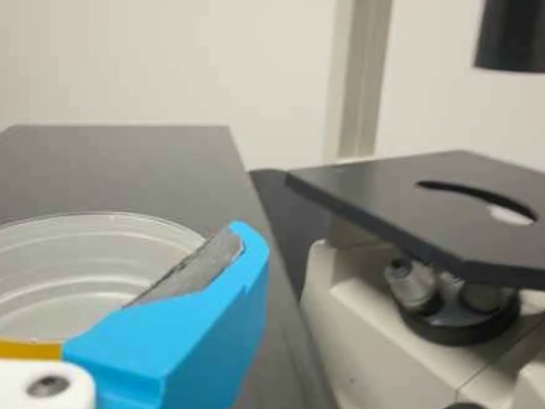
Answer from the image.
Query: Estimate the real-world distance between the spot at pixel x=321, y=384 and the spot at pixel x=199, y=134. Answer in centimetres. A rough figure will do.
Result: approx 44 centimetres
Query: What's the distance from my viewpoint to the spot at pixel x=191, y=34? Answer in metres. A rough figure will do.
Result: Looks like 1.06 metres.
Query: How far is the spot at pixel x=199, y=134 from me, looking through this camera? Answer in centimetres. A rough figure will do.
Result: Approximately 61 centimetres.
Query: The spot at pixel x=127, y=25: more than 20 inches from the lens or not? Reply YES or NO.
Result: YES
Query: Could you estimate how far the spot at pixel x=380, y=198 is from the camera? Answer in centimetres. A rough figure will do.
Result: Approximately 34 centimetres.
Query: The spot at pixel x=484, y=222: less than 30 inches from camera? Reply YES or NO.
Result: YES
